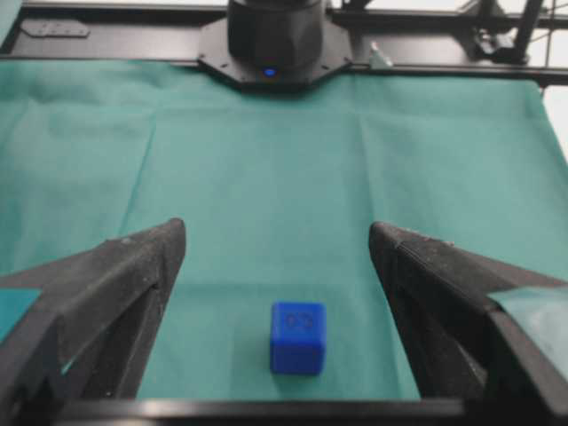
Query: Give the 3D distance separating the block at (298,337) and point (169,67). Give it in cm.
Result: approx. 44.8 cm
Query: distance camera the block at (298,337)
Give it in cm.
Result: approx. 40.0 cm
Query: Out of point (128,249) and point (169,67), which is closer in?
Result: point (128,249)
